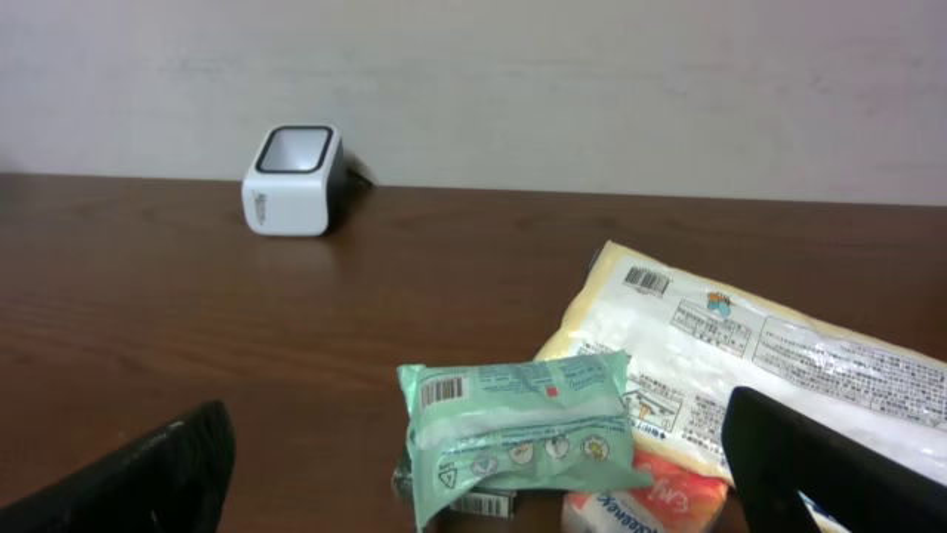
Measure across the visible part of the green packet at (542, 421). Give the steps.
Real size ≈ 11.0 cm
Opposite edges: (405, 450), (624, 405)
Size in the image = √((624 − 405)² + (450 − 405)²) = 224 px
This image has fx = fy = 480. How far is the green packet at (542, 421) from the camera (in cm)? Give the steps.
Depth = focal length × real size / size in the image = 480 × 11.0 / 224 = 23.6 cm
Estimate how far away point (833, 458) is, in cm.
6.7
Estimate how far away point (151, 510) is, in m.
0.070
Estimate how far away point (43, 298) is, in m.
0.422
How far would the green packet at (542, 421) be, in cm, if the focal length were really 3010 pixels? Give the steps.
Depth = focal length × real size / size in the image = 3010 × 11.0 / 224 = 147.8 cm
